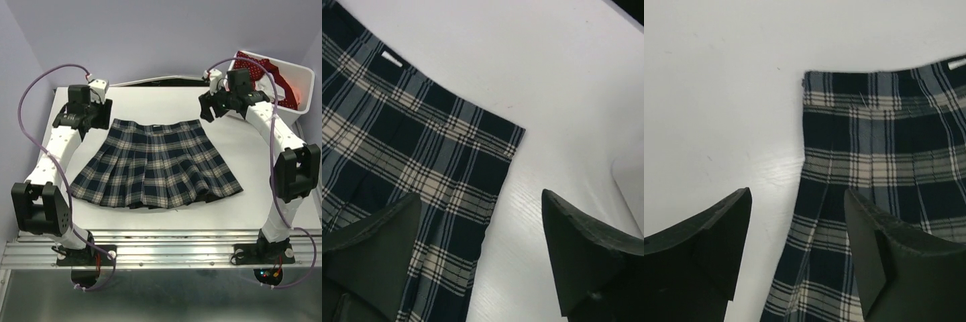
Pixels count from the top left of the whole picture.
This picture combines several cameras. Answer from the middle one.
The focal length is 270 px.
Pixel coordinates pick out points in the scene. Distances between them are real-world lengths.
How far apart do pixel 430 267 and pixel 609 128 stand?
0.28 metres

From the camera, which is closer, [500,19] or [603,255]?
[603,255]

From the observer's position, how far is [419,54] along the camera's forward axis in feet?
1.15

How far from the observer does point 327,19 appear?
346 mm

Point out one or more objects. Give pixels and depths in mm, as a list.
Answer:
- plaid skirt (375, 134): 334 mm

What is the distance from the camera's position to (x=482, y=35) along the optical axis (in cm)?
35.0

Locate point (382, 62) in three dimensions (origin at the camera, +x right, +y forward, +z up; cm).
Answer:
(-13.0, 34.4, 12.7)

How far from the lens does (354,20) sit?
349mm

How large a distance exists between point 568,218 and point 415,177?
0.26 m

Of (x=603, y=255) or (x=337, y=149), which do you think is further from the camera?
(x=337, y=149)

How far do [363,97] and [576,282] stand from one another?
13.18 inches

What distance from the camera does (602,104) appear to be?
34.1 centimetres

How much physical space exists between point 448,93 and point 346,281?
29.2 centimetres

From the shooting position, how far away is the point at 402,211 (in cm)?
12.0

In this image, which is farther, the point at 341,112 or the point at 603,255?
the point at 341,112

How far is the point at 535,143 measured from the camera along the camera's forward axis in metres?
0.34

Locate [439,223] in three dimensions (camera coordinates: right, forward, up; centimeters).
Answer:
(-5.2, 32.0, -7.6)

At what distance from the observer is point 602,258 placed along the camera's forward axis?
6.9cm
